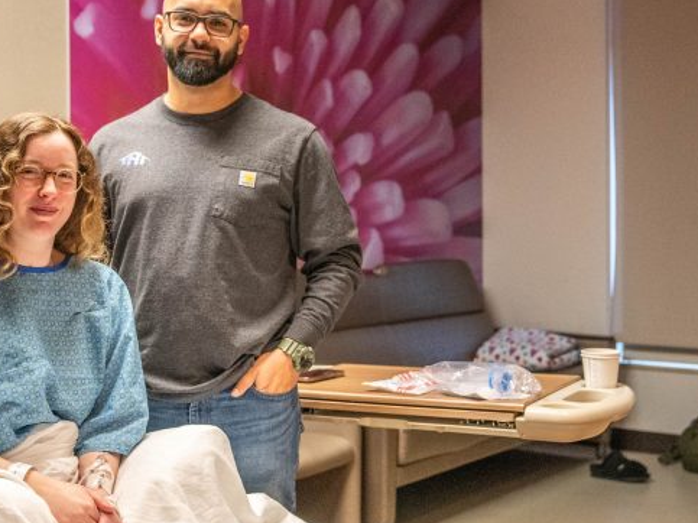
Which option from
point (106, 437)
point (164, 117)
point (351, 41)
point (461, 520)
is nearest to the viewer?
point (106, 437)

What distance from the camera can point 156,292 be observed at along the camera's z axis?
211 centimetres

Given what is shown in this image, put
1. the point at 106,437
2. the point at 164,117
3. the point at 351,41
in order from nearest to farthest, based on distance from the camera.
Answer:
the point at 106,437
the point at 164,117
the point at 351,41

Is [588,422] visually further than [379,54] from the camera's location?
No

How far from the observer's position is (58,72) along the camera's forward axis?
3579 mm

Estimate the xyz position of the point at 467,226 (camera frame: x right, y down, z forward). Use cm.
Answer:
(66, -20, 592)

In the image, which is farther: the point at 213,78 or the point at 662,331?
the point at 662,331

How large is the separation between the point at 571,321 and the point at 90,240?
4189 mm

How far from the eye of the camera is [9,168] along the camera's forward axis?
6.03ft

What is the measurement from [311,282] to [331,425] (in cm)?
160

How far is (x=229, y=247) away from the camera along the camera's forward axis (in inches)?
83.9

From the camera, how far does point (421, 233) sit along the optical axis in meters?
5.55

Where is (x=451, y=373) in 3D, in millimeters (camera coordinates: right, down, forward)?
(285, 312, 2980)

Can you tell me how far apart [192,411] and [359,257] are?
1.60 ft

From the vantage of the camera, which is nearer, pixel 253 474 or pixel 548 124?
pixel 253 474

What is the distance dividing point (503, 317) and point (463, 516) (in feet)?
6.16

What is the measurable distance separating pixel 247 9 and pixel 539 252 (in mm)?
2319

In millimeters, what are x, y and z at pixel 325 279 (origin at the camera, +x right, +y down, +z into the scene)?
(-49, 38, 2225)

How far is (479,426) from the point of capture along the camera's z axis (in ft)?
8.64

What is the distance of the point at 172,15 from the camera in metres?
2.14

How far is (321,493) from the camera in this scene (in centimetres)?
369

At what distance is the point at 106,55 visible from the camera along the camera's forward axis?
3774 millimetres

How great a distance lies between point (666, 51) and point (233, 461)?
428cm
